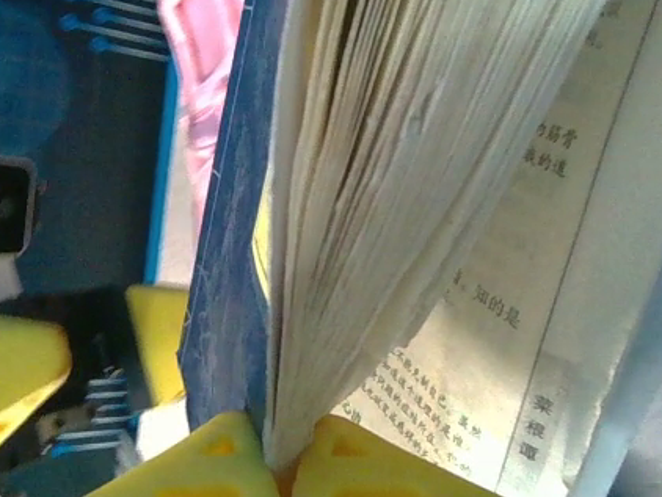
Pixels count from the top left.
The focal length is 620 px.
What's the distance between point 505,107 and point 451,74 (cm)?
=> 0.9 centimeters
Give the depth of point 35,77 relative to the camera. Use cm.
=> 71.7 centimeters
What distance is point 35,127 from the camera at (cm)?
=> 72.7 centimeters
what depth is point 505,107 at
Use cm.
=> 8.1 centimeters
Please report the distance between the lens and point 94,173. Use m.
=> 0.779 meters
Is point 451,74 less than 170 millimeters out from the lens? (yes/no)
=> Yes
